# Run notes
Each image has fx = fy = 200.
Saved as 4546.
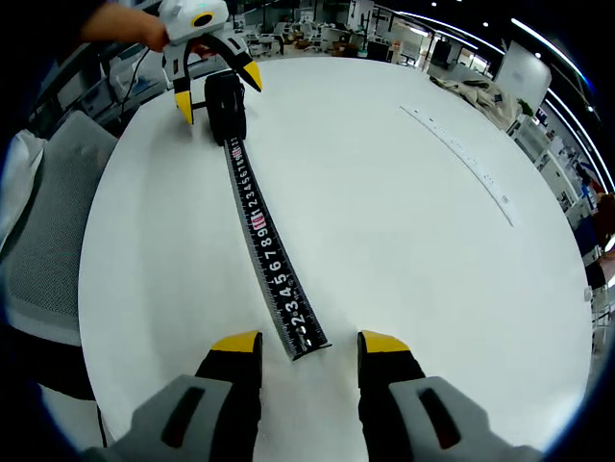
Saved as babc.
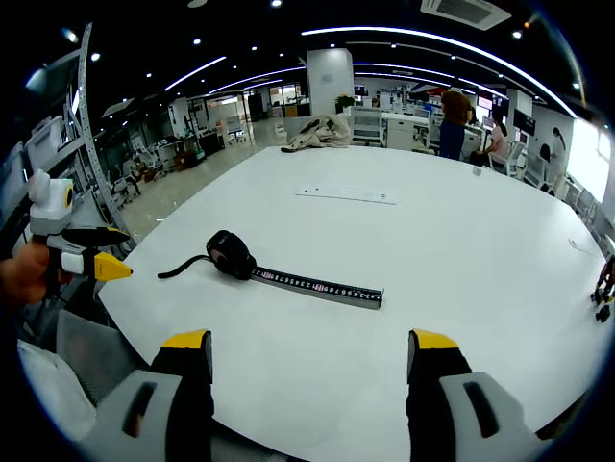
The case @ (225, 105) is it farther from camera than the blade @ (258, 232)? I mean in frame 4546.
yes
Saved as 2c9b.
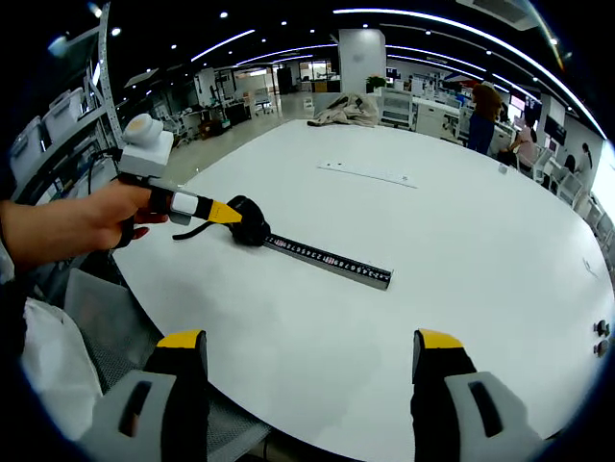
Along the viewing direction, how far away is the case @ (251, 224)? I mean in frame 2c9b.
Looks like 35.1cm.
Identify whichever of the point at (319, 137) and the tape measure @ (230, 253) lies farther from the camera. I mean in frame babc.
the point at (319, 137)
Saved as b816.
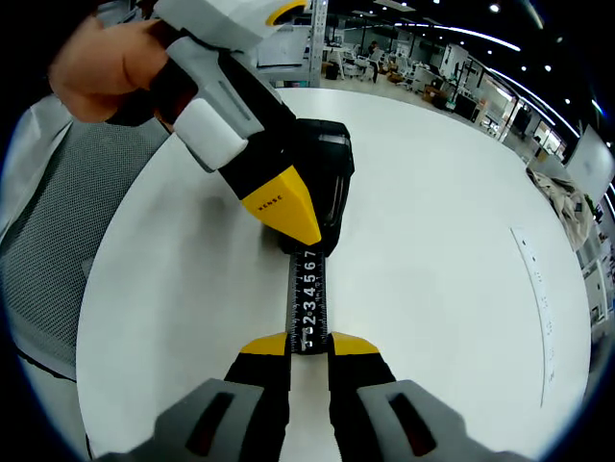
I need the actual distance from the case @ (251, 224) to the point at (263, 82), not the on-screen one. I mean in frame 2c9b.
About 648.7cm.
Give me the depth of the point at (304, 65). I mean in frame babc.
It's 434.6cm away.
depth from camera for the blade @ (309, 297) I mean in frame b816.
About 12.4cm from the camera.
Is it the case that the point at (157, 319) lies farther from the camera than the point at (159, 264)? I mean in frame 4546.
no
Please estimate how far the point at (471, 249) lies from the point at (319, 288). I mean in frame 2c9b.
About 32.7cm apart.
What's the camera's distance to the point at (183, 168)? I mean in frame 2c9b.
Estimated at 274.5cm.
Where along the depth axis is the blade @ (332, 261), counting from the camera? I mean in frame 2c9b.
Roughly 33.1cm from the viewpoint.
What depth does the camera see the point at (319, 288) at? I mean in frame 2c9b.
The camera is 30.9cm from the point at (319, 288).
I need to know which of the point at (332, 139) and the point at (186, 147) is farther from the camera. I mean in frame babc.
The point at (186, 147) is further.
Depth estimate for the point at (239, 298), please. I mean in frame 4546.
It's about 13.9cm away.
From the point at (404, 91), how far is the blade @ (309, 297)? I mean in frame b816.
That's roughly 477.1cm.
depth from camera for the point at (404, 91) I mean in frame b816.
Looks like 314.9cm.
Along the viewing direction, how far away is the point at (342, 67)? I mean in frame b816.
Looks like 298.8cm.
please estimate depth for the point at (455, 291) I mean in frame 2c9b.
Looks like 27.4cm.
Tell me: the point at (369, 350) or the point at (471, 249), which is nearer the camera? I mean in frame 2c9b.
Should be the point at (369, 350).
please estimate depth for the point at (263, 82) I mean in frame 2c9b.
467.8cm.
